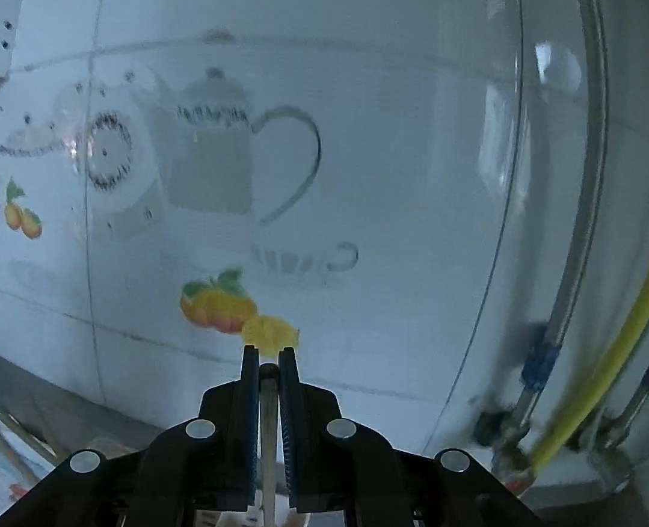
Prompt: camera to the spot at (144, 177) distance pls
In mm, please.
Response: 254

Prompt: What's the straight distance from the spot at (26, 112) over to the spot at (313, 187)? In mm, please.
Response: 283

Prompt: How far back from the lens is the spot at (377, 277)? In mm, please.
Response: 260

Prompt: Please identify which of the spot at (26, 112) and the spot at (5, 388) is nearest the camera.
Response: spot at (26, 112)

